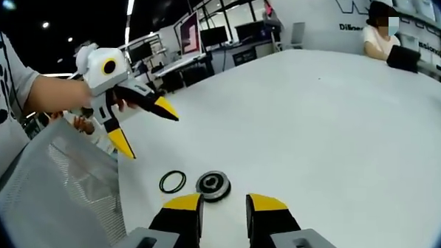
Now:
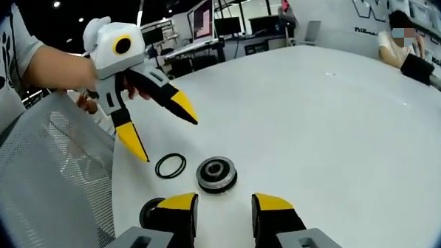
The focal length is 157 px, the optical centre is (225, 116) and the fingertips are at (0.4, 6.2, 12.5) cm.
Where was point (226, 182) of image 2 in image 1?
[222, 192]
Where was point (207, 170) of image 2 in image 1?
[205, 183]
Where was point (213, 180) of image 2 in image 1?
[210, 191]
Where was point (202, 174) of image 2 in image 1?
[200, 187]
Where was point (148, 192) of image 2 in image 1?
[155, 206]
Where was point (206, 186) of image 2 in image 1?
[205, 196]
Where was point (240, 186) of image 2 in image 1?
[234, 195]
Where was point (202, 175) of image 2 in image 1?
[200, 187]
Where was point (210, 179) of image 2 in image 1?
[208, 191]
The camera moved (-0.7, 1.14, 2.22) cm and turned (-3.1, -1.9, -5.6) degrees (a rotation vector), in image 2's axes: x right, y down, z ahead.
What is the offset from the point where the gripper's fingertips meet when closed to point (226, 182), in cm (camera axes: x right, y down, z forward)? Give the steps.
Same point in image 1: (222, 192)
Lens distortion: small
Corrected for the turn = (222, 192) rotated by (3.1, 1.9, 5.6) degrees = (220, 181)
Shift in x = 220 - 226 = -6 px, too small to triangulate
Estimated depth ~ 14.2 cm
Right of the camera ~ 0.1 cm
Down from the camera ~ 6.4 cm
Offset = (right, down, depth) - fingertips = (0.1, 6.4, 14.2) - (0.4, 6.2, 12.5) = (-0.3, 0.2, 1.7) cm
Between the fingers? no
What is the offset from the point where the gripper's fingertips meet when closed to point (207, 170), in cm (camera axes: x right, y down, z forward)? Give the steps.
Same point in image 1: (205, 183)
Lens distortion: small
Corrected for the turn = (205, 183) rotated by (3.1, 1.9, 5.6) degrees = (205, 171)
Shift in x = 205 - 207 = -2 px, too small to triangulate
Estimated depth ~ 15.6 cm
Right of the camera ~ -1.8 cm
Down from the camera ~ 5.6 cm
Offset = (right, down, depth) - fingertips = (-1.8, 5.6, 15.6) - (0.4, 6.2, 12.5) = (-2.2, -0.6, 3.1) cm
Between the fingers? no
